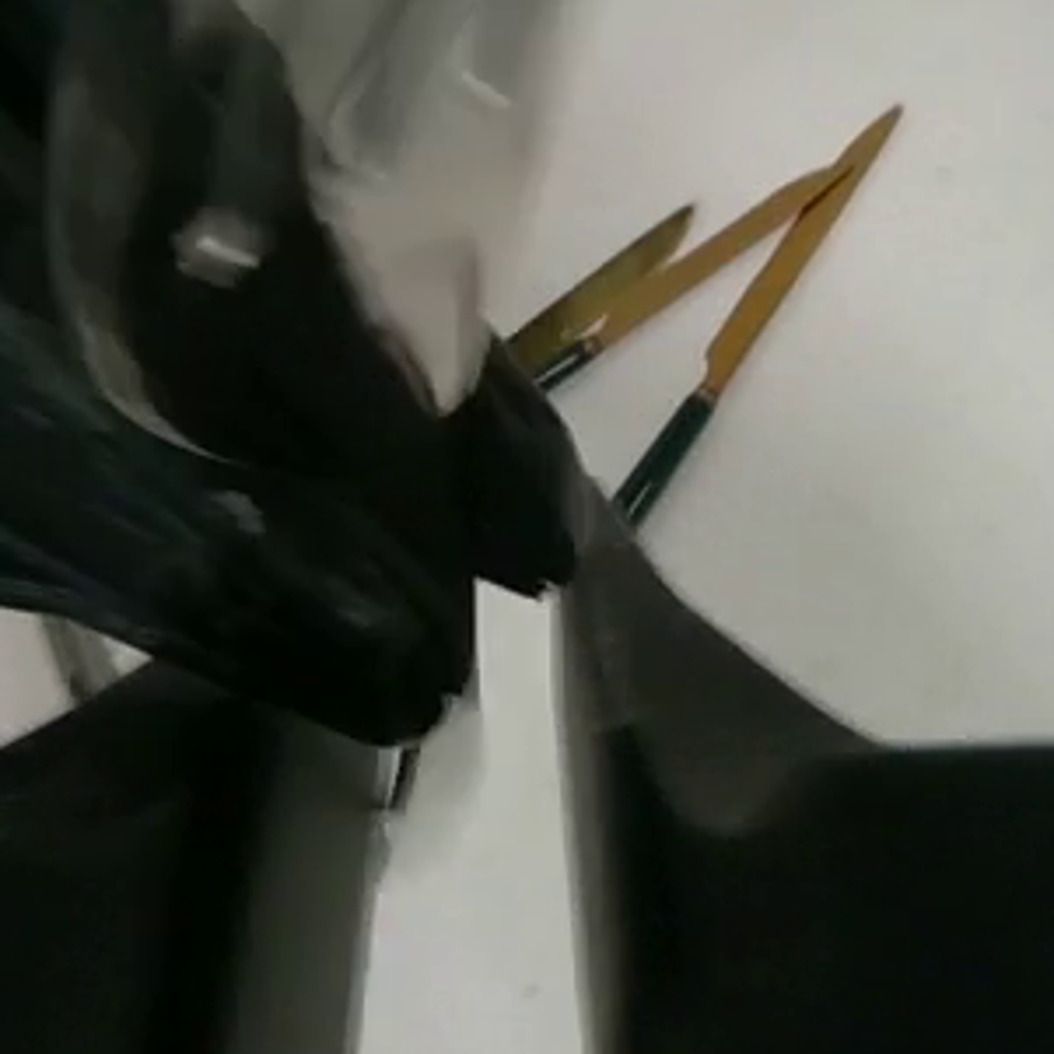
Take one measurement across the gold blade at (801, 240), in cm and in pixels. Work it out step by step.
Actual span ≈ 10.9 cm
Endpoints: (702, 391), (883, 116)
Apparent span = √((883 − 702)² + (391 − 116)²) = 329 px
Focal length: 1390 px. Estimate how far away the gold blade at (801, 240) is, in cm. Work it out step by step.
Distance = focal length × actual span ÷ apparent span = 1390 × 10.9 ÷ 329 = 46.1 cm
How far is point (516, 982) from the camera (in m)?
0.445
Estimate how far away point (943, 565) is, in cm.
39.5
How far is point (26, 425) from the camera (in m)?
0.085
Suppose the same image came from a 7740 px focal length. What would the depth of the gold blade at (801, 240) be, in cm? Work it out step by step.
Distance = focal length × actual span ÷ apparent span = 7740 × 10.9 ÷ 329 = 256.4 cm
